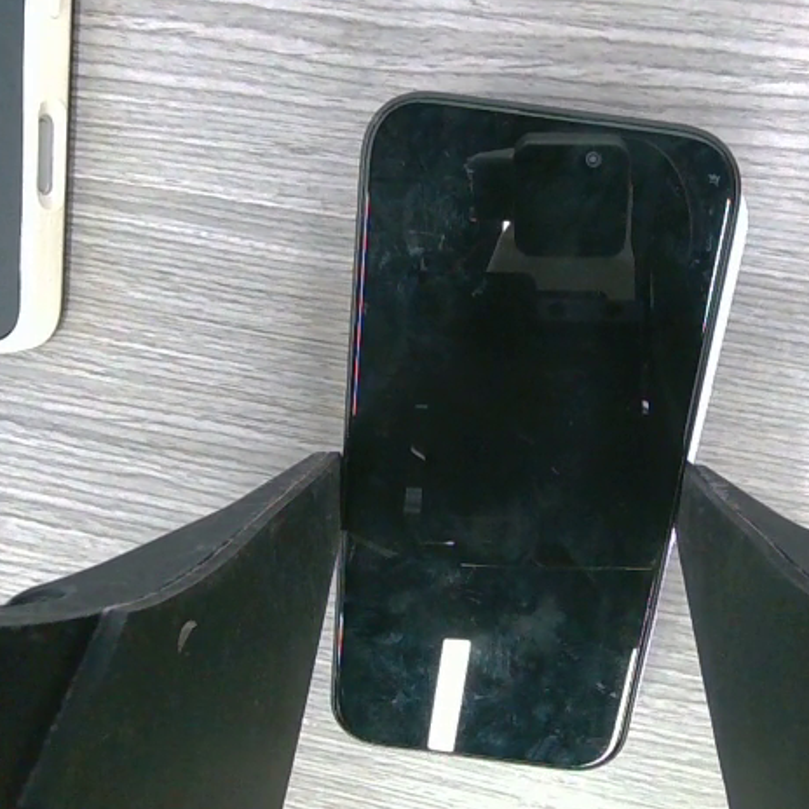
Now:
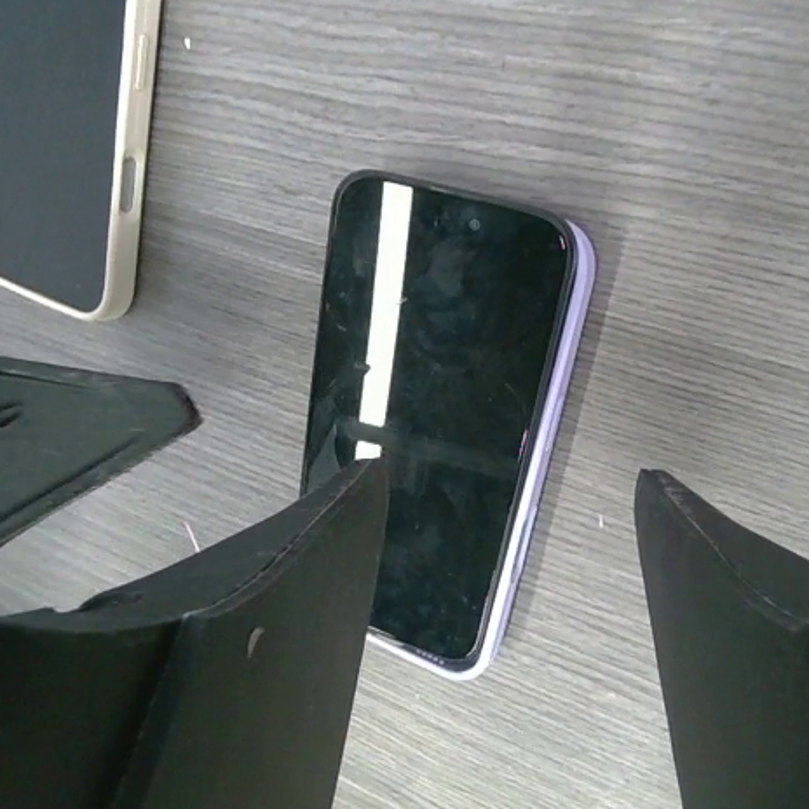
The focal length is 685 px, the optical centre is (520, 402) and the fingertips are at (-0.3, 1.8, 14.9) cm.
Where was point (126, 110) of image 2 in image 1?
[37, 48]
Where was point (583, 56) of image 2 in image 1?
out of view
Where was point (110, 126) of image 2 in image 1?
[15, 73]
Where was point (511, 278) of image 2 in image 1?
[655, 230]
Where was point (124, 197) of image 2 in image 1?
[42, 174]
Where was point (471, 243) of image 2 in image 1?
[591, 186]
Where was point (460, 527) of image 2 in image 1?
[589, 592]
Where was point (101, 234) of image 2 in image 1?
[9, 228]
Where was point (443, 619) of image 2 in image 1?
[569, 719]
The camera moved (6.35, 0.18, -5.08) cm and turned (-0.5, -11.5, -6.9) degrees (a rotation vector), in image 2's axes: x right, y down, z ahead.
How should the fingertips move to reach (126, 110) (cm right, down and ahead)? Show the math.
In image 1: (37, 48)
Lens distortion: small
Without the rotation = (37, 48) rotated by (0.5, 11.5, 6.9) degrees = (257, 35)
Disparity in x = 257 - 126 = 131 px
Pixels from centre = 257 - 520 = -263 px
Depth = (focal length * move right - pixels from centre * move ahead) / disparity = (685 * 6.35 - (-263) * (-5.08)) / 131 = (4349.75 - 1336.04) / 131 = 3013.71 / 131 = 23.0 cm
Right of the camera ≈ -13.4 cm
Down from the camera ≈ -9.9 cm
From the fingertips = (right, down, depth) - fingertips = (-13.4, -9.9, 23.0) - (-0.3, 1.8, 14.9) = (-13.1, -11.7, 8.1) cm
Would closing now pinch that exact spot? no
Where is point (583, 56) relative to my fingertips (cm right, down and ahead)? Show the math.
In image 1: out of view, so can't triangulate
Estimated depth ≈ 18.4 cm
Right of the camera = (x - centre x) * depth / focal length = (583 - 520) * 18.4 / 685 = 1.7 cm
Down from the camera = (y - centre y) * depth / focal length = (56 - 402) * 18.4 / 685 = -9.3 cm
From the fingertips = (right, down, depth) - fingertips = (1.7, -9.3, 18.4) - (-0.3, 1.8, 14.9) = (2.0, -11.1, 3.5) cm
Would closing now pinch that exact spot? no
